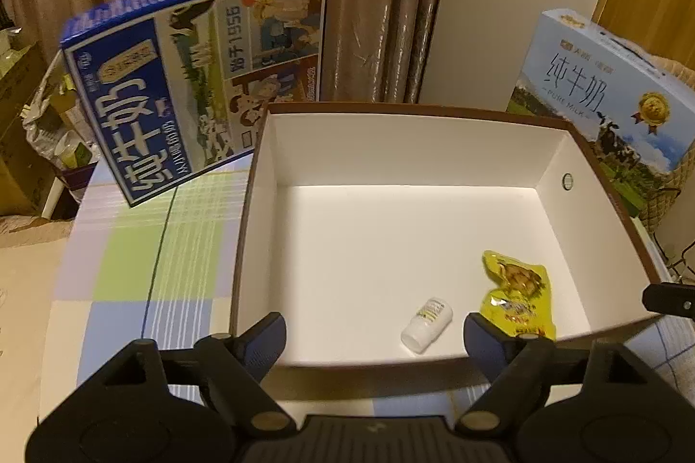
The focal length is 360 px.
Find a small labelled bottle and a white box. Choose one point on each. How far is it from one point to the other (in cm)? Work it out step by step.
Small labelled bottle: pixel (434, 316), depth ≈ 30.8 cm
White box: pixel (375, 209), depth ≈ 40.1 cm
Offset across the image ≈ 11.2 cm
Depth offset = 40.1 − 30.8 = 9.3 cm
Distance = √(offset across the image² + depth offset²) = √(11.2² + 9.3²) = 14.6 cm
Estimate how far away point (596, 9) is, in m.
0.421
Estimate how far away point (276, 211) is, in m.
0.381
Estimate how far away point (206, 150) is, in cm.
38.5
